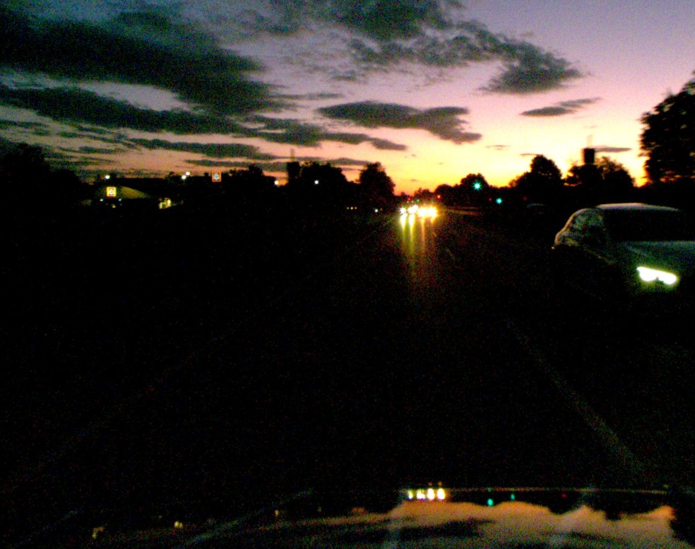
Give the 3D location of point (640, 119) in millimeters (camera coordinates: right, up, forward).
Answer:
(23172, 12072, 39707)

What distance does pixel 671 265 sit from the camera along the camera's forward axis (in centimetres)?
713

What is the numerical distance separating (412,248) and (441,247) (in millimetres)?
1099

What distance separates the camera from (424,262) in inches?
609

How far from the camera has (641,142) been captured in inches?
1592

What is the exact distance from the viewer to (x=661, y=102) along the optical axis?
37.5m

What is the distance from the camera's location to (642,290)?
7.18 meters

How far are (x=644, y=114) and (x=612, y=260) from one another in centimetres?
3866

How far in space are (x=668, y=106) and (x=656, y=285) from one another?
120 feet

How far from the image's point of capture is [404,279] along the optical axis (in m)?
12.2

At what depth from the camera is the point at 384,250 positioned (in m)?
19.7

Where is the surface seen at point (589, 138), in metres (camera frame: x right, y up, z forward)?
(9.14, 5.07, 19.21)

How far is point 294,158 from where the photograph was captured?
20824 millimetres

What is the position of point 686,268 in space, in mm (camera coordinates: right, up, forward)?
(4700, 77, 7131)

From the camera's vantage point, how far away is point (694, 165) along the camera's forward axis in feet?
119
